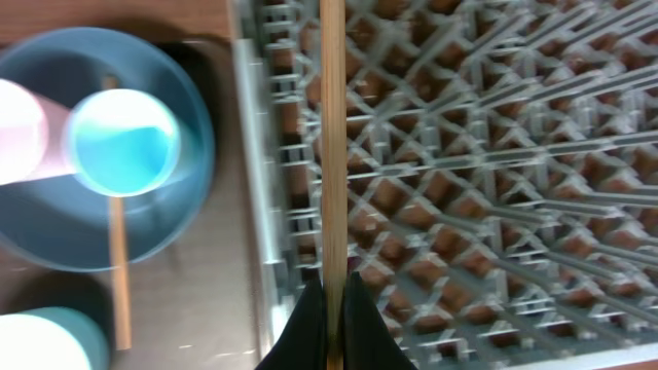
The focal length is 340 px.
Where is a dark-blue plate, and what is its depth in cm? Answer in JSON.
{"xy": [53, 212], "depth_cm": 30.9}
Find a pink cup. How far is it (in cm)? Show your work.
Location: (33, 116)
Opposite edges: (37, 95), (37, 179)
Apparent span = 179 - 95 = 84 px
True span ≈ 6.1 cm
Depth = focal length * true span / apparent span = 340 * 6.1 / 84 = 24.7 cm
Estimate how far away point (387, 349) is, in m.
0.060
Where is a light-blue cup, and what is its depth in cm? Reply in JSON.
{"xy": [129, 144], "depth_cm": 26.6}
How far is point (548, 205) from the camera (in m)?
0.325
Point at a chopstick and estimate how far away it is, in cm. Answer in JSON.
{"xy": [110, 82], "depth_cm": 31.1}
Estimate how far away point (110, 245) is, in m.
0.308
